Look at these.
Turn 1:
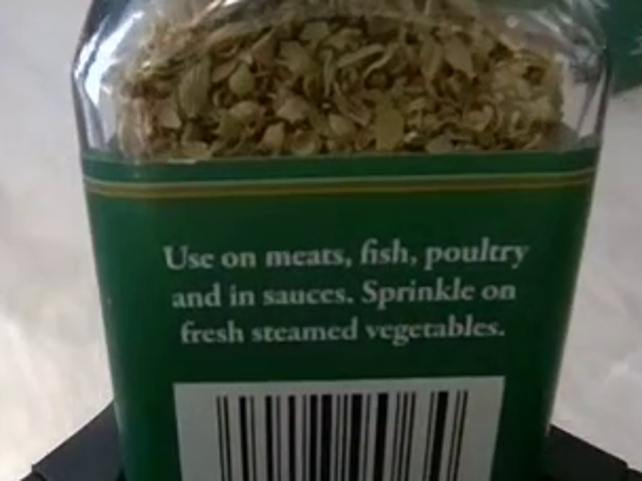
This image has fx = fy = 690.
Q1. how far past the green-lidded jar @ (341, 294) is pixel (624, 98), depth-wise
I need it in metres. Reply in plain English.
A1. The depth of pixel (624, 98) minus the depth of the green-lidded jar @ (341, 294) comes out to 0.261 m.

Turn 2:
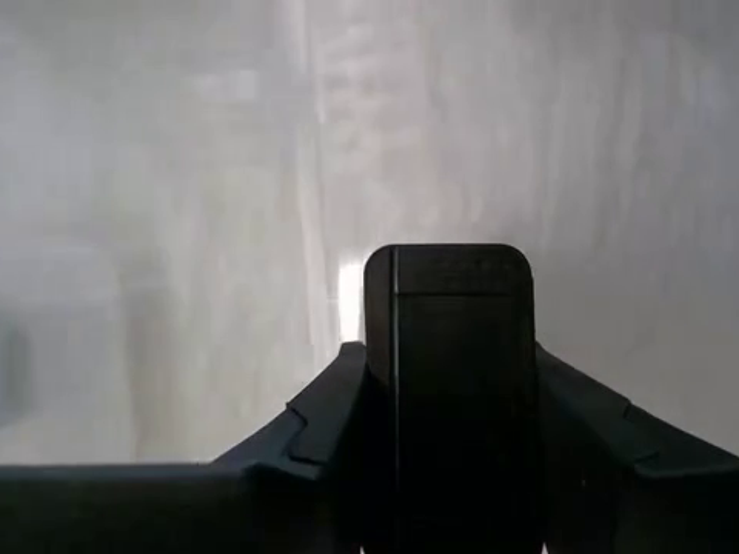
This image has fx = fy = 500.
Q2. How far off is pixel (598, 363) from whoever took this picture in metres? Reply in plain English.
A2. From the look of it, pixel (598, 363) is 0.192 m from the camera.

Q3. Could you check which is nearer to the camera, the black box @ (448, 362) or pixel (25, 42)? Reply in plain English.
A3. In the depth comparison of the black box @ (448, 362) and pixel (25, 42), the closer one is the black box @ (448, 362).

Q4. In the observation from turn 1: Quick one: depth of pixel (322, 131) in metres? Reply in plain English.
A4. The distance between the camera and pixel (322, 131) comes out to 0.055 m.

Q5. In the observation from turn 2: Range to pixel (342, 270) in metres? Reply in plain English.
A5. Relative to the camera, pixel (342, 270) sits at a depth of 0.210 m.

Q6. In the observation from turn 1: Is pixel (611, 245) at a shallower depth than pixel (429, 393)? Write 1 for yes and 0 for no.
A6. 0

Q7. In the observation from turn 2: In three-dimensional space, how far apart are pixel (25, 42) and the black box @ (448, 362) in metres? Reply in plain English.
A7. The 3D distance between pixel (25, 42) and the black box @ (448, 362) comes to 0.257 m.

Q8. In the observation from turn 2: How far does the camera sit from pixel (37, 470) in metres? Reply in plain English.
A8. The estimated depth of pixel (37, 470) from the camera is 0.037 m.

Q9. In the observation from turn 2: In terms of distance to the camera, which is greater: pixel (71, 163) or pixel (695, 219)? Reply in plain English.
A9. Between pixel (71, 163) and pixel (695, 219), the object deeper in the scene is pixel (71, 163).

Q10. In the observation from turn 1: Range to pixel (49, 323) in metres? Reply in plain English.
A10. The camera depth at pixel (49, 323) is 0.256 m.

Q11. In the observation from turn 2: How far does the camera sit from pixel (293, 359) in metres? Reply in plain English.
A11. The camera is separated from pixel (293, 359) by 0.216 m.

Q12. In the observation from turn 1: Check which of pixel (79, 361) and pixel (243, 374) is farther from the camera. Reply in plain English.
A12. Seen from the camera, of pixel (79, 361) and pixel (243, 374) the further one is pixel (79, 361).

